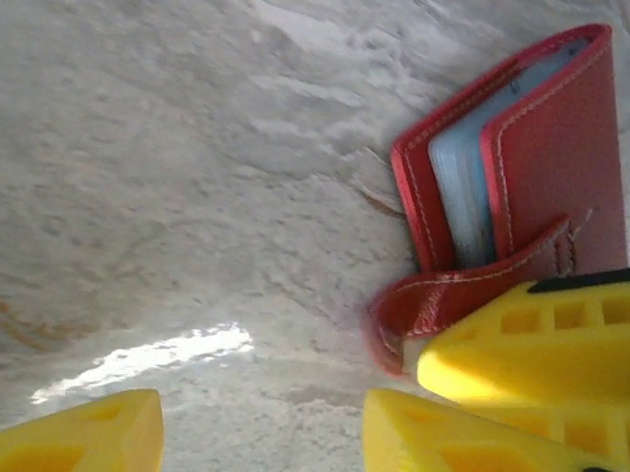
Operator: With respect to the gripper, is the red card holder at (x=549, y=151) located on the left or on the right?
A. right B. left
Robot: A.
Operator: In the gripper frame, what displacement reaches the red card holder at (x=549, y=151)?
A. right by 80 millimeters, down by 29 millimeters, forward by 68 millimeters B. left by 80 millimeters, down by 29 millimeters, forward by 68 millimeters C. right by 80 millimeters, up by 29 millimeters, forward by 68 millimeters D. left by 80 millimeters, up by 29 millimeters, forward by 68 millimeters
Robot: C.
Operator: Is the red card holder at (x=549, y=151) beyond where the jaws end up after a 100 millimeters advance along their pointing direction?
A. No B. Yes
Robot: A.
